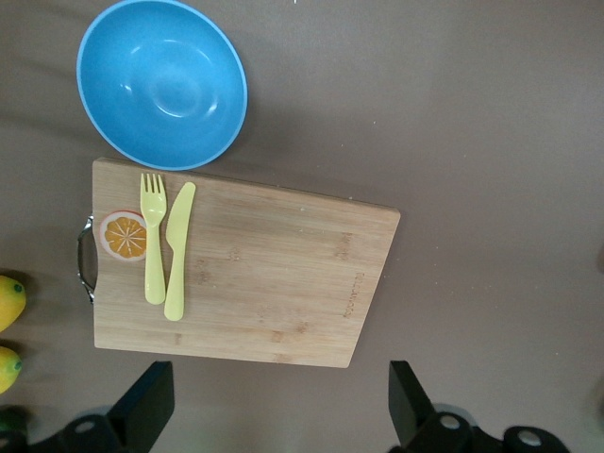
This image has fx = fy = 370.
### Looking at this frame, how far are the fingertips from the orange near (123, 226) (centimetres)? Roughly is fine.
Approximately 29 centimetres.

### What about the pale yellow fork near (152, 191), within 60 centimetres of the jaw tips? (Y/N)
Y

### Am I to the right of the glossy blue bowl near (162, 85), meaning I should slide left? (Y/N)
Y

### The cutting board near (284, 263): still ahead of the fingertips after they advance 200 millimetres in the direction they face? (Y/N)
Y

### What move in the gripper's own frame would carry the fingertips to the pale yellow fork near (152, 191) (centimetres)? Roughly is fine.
15 centimetres left, 8 centimetres up, 22 centimetres forward.

